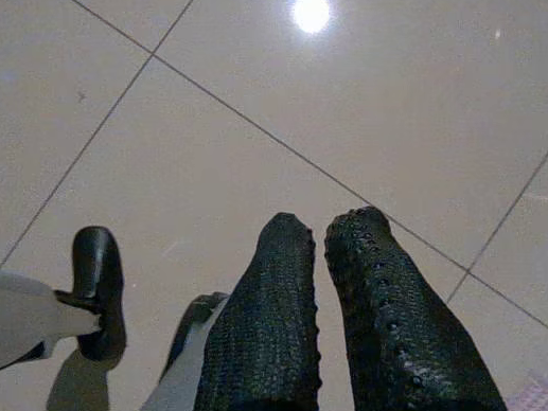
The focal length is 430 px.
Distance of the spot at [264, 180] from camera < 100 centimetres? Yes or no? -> yes
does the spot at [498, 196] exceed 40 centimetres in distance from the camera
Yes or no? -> yes
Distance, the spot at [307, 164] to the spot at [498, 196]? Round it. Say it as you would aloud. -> twenty-nine centimetres
